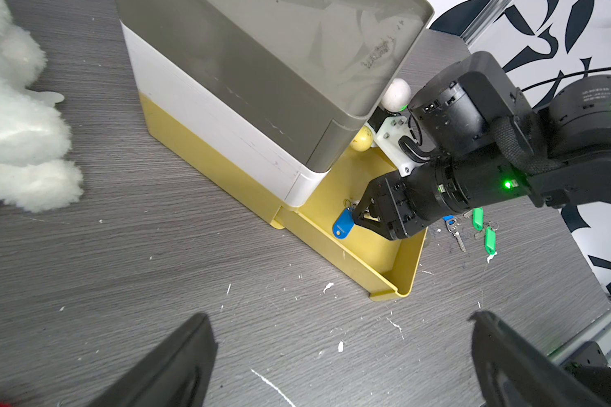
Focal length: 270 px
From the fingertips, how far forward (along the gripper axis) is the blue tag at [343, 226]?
Still 23.9 centimeters.

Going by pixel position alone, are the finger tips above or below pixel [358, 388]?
The finger tips appear above pixel [358, 388] in the 2D image.

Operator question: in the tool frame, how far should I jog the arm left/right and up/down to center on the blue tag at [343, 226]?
Move the gripper 0.7 centimeters right and 13.9 centimeters down.

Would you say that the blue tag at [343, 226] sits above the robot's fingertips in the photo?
Yes.

